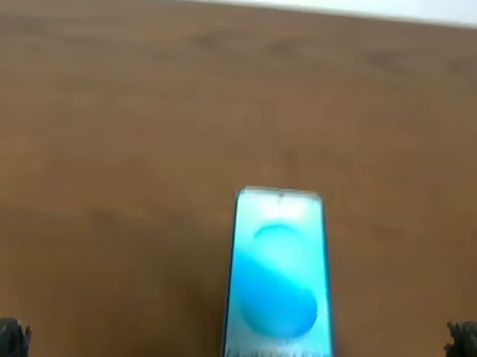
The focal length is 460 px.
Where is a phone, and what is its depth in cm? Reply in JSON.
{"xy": [278, 334], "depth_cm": 29.1}
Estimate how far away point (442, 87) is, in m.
0.502
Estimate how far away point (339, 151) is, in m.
0.421
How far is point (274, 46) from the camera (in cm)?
52.4
